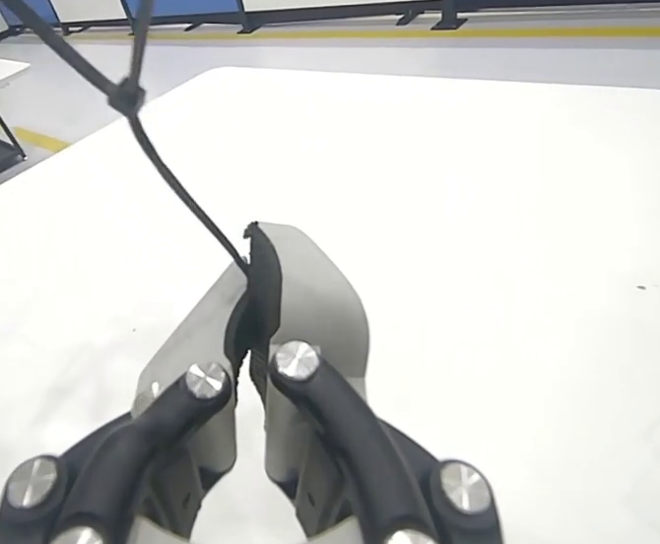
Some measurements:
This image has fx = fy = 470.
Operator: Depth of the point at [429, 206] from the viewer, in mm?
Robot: 315 millimeters
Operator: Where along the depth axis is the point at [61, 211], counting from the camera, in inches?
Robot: 15.0 inches
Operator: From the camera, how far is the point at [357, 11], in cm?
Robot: 241.6 centimeters
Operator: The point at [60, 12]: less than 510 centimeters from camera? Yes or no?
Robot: yes
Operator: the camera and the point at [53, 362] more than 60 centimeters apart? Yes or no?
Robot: no
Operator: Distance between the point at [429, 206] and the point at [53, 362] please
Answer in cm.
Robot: 26.5 centimeters
